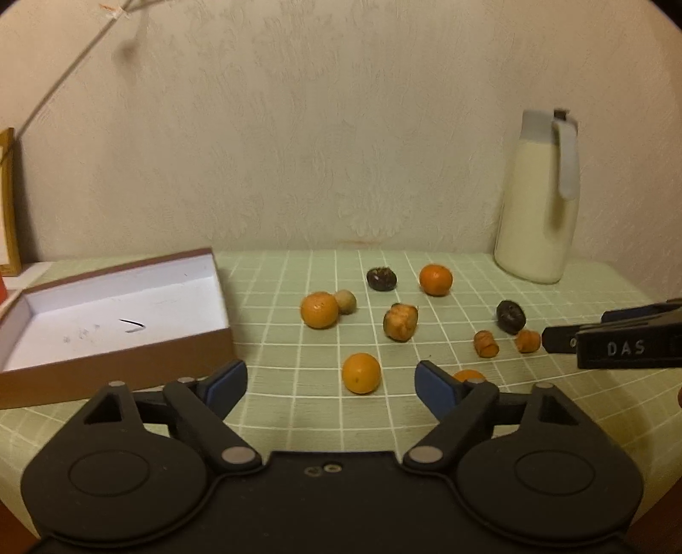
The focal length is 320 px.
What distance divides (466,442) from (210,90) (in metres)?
0.557

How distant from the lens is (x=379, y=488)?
52 millimetres

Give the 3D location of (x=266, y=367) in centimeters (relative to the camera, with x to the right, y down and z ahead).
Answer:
(-6.2, 7.1, 28.0)

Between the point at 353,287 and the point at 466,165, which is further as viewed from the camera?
the point at 466,165

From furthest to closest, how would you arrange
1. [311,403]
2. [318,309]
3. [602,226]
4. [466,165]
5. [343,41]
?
1. [602,226]
2. [466,165]
3. [343,41]
4. [318,309]
5. [311,403]

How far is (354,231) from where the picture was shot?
54.0 cm

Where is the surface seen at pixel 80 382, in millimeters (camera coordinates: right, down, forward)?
(-228, 83, 207)

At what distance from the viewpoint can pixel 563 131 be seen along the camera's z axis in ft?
0.995

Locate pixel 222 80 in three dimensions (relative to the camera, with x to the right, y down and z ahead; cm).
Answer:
(-18.2, -33.9, 41.0)

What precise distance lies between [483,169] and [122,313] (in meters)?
0.606

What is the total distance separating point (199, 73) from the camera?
1.309 feet

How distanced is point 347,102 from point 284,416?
44.9 cm

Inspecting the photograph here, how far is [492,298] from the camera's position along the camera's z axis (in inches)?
15.46

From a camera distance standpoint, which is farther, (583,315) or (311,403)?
(583,315)

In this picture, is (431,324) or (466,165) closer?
(431,324)

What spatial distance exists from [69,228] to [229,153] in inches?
16.45

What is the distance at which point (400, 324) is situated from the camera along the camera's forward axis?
0.987 ft

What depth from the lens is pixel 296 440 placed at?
209 mm

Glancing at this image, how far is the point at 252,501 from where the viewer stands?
0.047 metres

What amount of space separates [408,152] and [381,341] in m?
0.330

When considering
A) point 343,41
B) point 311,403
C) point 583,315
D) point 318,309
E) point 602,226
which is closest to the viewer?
point 311,403

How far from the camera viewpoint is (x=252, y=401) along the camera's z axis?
0.794 ft

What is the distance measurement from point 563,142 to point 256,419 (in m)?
0.475
